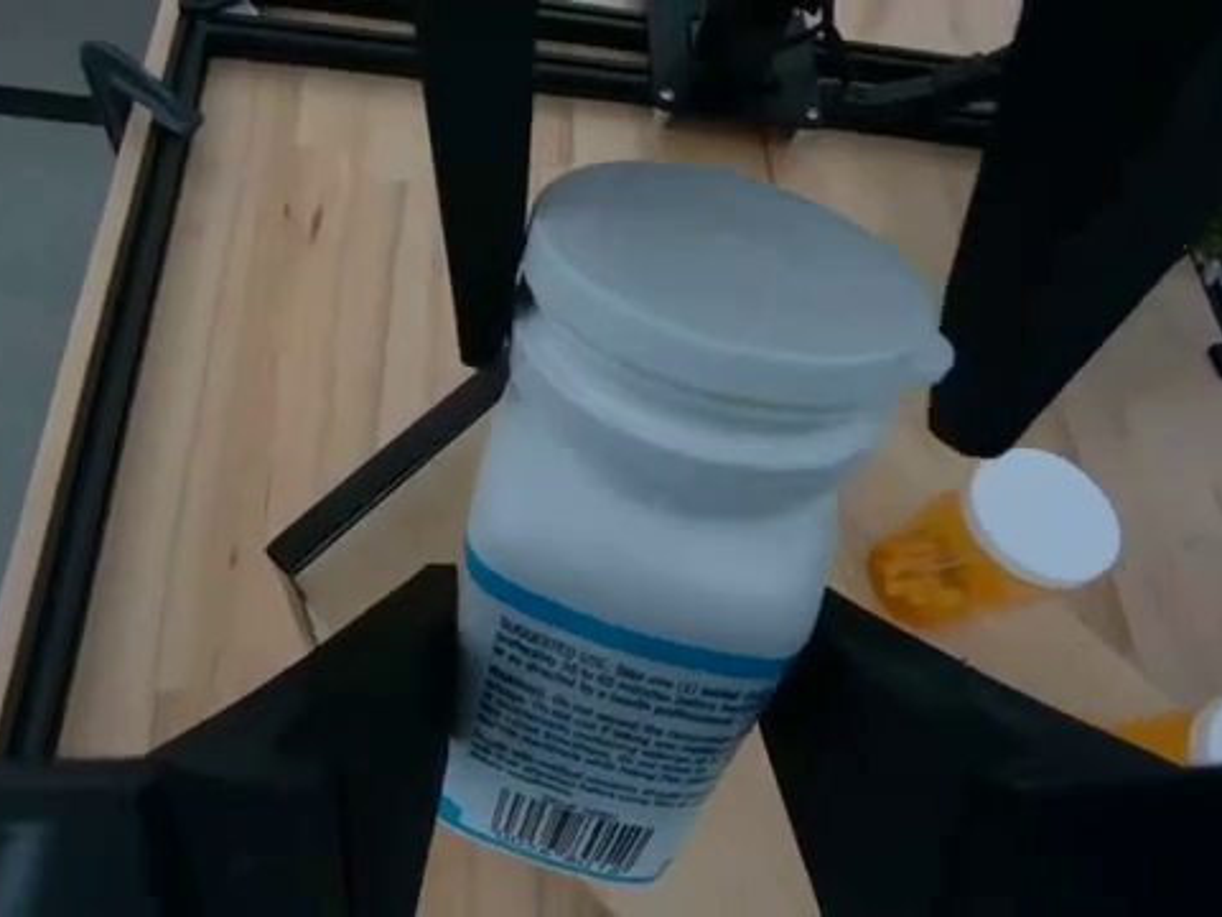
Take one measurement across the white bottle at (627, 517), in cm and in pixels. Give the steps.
Actual size: about 3.5 cm
Edge pixels: (476, 486), (830, 560)
Size in the image = sqrt((830 - 476)^2 + (560 - 486)^2) = 362 px
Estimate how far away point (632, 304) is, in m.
0.066
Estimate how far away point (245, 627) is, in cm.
40.4
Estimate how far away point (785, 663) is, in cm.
8.4
